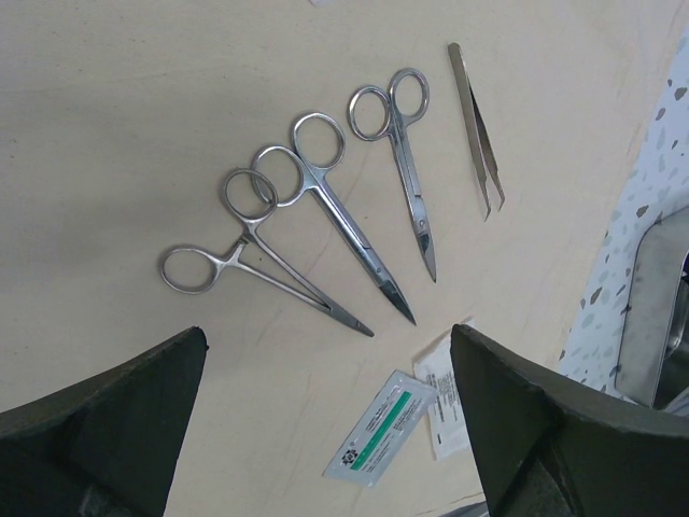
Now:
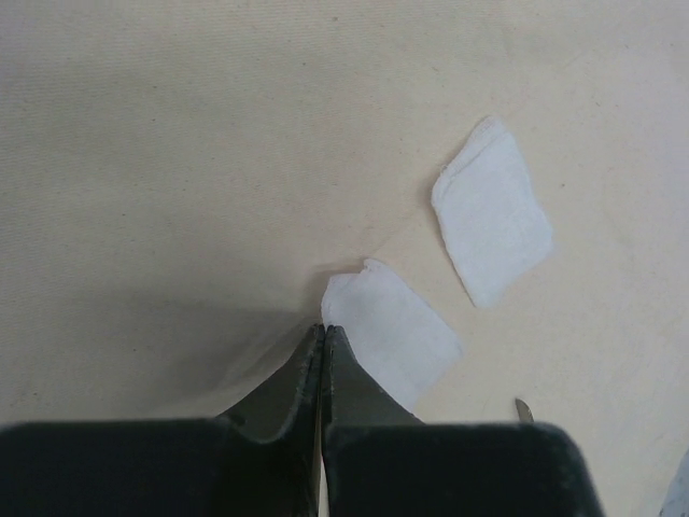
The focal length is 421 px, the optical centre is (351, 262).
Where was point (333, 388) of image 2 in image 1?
on the gripper
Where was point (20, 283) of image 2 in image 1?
out of view
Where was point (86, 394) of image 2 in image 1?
out of view
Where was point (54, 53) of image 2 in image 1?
out of view
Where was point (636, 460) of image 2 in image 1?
[577, 175]
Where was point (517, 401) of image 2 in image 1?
[448, 43]
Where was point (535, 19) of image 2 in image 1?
out of view
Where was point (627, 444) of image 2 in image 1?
[566, 150]
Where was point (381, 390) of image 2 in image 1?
on the gripper
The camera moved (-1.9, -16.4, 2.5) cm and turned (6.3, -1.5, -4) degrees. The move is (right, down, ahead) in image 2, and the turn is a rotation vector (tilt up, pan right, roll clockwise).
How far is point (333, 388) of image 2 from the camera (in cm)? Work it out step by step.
Match in image 1: it moves with the camera, so can't triangulate
Estimated depth ≈ 9.0 cm
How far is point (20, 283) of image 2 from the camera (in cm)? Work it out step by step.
Match in image 1: out of view, so can't triangulate
Estimated depth ≈ 10.7 cm
